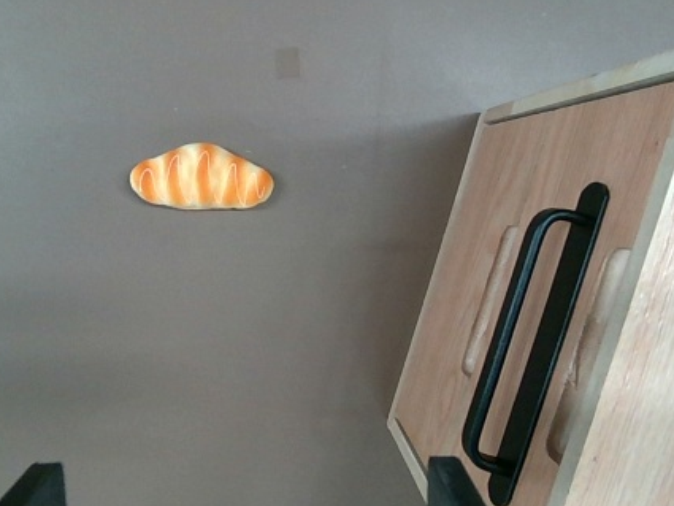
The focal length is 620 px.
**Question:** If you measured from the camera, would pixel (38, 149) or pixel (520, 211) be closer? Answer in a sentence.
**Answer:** Of pixel (38, 149) and pixel (520, 211), the camera is closer to pixel (520, 211).

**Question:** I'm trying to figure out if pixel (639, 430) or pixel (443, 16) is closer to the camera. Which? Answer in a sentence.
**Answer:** From the camera's viewpoint, the closer of pixel (639, 430) and pixel (443, 16) is pixel (639, 430).

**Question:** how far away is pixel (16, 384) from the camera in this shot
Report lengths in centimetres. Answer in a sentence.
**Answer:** The depth at pixel (16, 384) is 60.3 cm.

